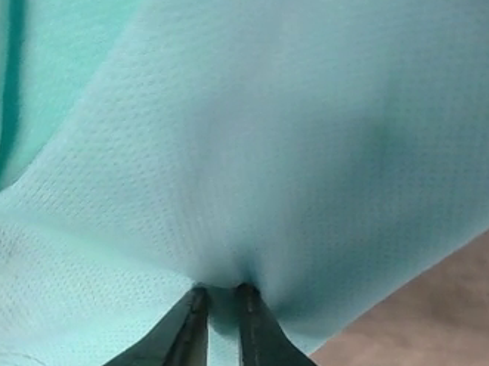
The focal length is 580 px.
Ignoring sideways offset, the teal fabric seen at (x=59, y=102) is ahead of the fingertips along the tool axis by 0.016 meters.
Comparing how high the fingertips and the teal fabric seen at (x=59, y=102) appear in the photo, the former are lower.
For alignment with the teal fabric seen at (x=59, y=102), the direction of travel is left.
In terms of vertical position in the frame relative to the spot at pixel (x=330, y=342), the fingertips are further up.
